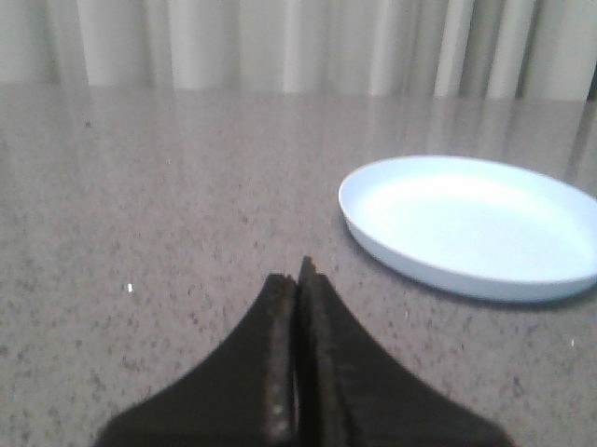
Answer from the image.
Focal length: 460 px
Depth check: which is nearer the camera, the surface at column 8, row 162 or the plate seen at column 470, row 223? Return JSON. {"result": "plate seen at column 470, row 223"}
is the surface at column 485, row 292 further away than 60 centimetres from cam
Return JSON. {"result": false}
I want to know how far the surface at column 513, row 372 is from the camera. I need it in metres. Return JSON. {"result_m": 0.208}
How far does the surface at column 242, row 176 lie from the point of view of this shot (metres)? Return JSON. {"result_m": 0.410}
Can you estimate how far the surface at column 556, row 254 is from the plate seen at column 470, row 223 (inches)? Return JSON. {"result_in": 2.3}
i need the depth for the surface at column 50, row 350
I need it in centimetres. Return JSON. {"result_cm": 21.2}
